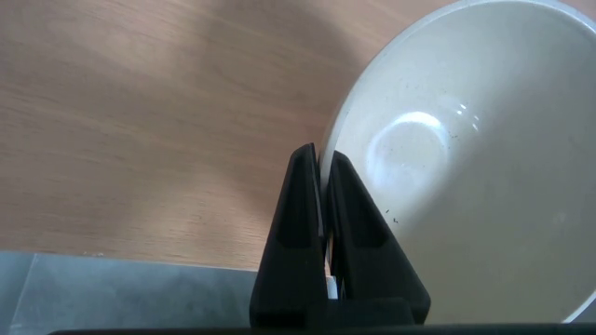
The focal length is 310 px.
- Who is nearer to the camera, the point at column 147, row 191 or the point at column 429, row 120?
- the point at column 147, row 191
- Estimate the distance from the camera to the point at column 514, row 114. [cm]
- 15.3 cm
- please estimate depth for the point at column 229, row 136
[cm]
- 16.5 cm
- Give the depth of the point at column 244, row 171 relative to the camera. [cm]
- 16.3 cm
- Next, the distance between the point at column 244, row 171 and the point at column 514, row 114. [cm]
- 14.2 cm
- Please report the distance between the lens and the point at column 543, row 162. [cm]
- 15.0 cm
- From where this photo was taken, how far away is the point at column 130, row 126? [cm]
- 14.3 cm
